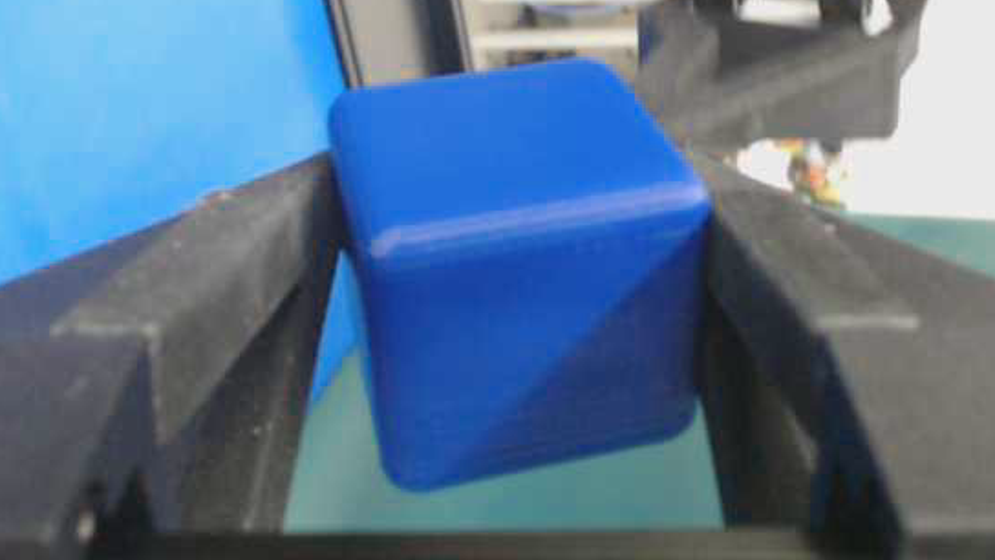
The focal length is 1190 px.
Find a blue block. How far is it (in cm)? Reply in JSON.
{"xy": [527, 215], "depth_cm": 12.9}
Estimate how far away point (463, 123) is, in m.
0.148
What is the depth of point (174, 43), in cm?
54.7
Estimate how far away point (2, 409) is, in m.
0.080
